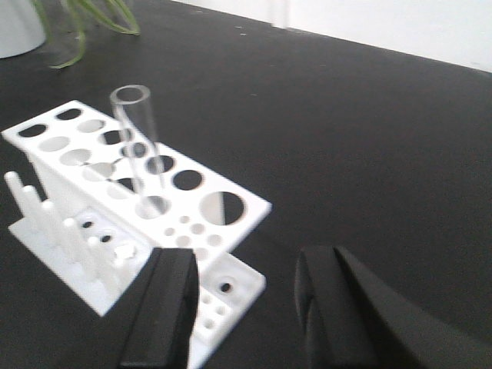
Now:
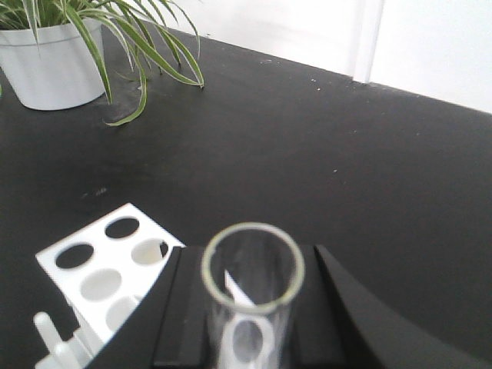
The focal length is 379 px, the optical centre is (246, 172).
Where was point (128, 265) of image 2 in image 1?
[75, 133]
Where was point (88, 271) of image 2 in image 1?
[43, 138]
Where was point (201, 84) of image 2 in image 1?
[136, 33]
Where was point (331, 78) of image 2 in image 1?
[255, 26]
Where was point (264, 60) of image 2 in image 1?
[193, 11]
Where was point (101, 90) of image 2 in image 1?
[42, 39]
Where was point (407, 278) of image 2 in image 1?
[299, 158]
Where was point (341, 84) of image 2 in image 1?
[262, 30]
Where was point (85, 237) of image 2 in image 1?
[40, 120]
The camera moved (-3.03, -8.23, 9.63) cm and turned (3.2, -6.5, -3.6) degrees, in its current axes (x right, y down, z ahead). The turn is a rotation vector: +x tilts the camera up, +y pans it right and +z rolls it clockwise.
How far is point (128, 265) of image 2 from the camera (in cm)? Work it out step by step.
Same point in image 1: (75, 133)
Lens distortion: small
Without the rotation = (75, 133) rotated by (-3.2, 6.5, 3.6) degrees = (127, 147)
Shift in y = 147 - 265 = -118 px
Pixels from centre = 147 - 172 = -25 px
Depth = (focal length * move down - pixels from centre * move ahead) / shift = (379 * (-8.23) - (-25) * 9.63) / (-118) = (-3119.17 - (-240.75)) / (-118) = -2878.42 / (-118) = 24.4 cm
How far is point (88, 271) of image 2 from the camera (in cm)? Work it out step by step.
Same point in image 1: (43, 138)
Lens distortion: small
Without the rotation = (43, 138) rotated by (-3.2, 6.5, 3.6) degrees = (98, 150)
Shift in y = 150 - 271 = -121 px
Pixels from centre = 150 - 172 = -22 px
Depth = (focal length * move down - pixels from centre * move ahead) / shift = (379 * (-8.23) - (-22) * 9.63) / (-121) = (-3119.17 - (-211.86)) / (-121) = -2907.31 / (-121) = 24.0 cm
